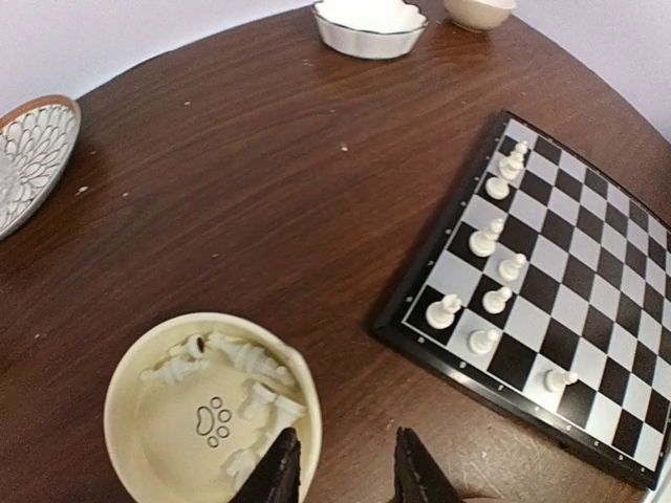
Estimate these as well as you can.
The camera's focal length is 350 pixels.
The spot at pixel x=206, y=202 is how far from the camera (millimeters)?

That's 268 mm.

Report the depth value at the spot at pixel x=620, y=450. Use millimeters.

I'd estimate 183 mm.

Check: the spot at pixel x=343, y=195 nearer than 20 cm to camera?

No

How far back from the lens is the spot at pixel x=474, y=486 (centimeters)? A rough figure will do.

That's 19 cm.

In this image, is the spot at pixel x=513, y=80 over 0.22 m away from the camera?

Yes

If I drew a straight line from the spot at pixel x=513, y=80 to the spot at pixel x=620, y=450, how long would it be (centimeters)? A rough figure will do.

That's roughly 43 cm.

